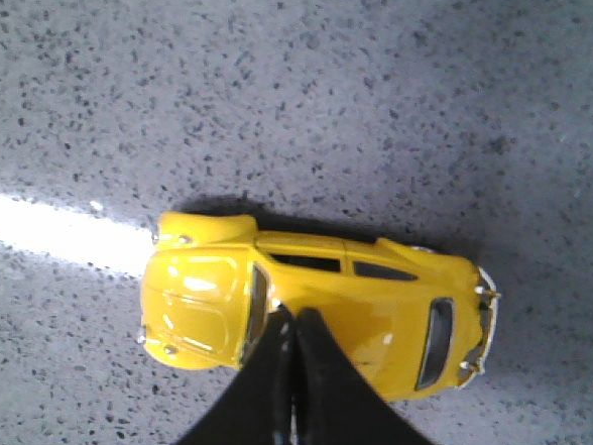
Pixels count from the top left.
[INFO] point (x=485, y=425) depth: 17.3 cm.
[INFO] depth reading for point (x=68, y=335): 16.8 cm.
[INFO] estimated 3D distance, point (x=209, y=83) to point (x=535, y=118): 10.5 cm.
